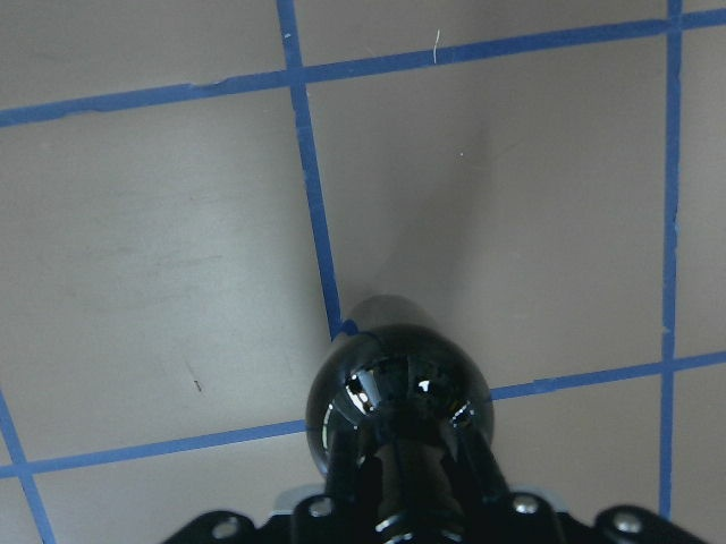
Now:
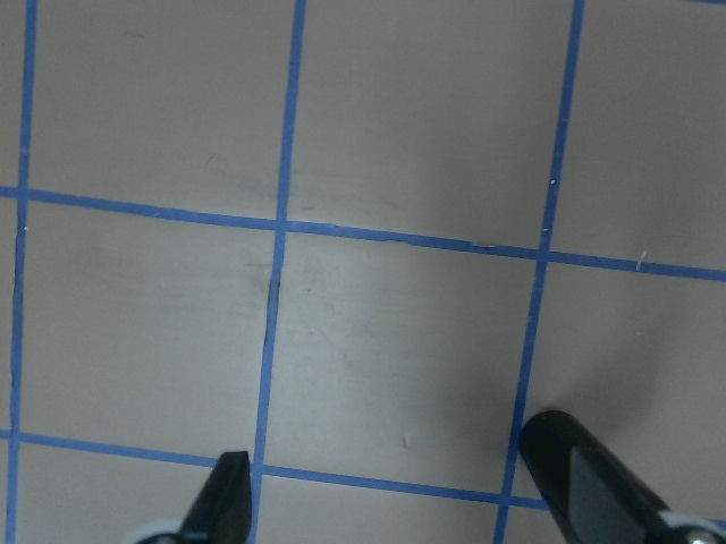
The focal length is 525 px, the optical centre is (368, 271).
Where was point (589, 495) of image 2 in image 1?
on the gripper
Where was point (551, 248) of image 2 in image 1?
[304, 62]
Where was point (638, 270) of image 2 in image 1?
[435, 62]
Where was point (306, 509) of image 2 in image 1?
[107, 500]
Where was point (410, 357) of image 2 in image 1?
[163, 272]
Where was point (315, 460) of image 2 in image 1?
[92, 439]
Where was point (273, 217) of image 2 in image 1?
out of view
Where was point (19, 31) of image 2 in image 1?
out of view
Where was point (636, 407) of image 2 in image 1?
[486, 255]
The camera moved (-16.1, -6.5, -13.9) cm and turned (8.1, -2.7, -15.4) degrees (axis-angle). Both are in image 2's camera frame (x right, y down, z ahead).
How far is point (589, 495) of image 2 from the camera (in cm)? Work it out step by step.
Same point in image 1: it moves with the camera, so can't triangulate
Estimated depth ≈ 13.3 cm
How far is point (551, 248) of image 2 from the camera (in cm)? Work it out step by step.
Same point in image 1: (304, 62)
Lens distortion: small
Corrected for the turn = (304, 62) rotated by (-8.1, 2.7, 15.4) degrees = (376, 138)
Shift in x = 376 - 551 = -175 px
Pixels from centre = 376 - 368 = 8 px
Depth = (focal length · move right - pixels from centre · move ahead) / shift = (525 · (-16.1) - 8 · (-13.9)) / (-175) = (-8452.5 - (-111.2)) / (-175) = -8341.3 / (-175) = 47.7 cm
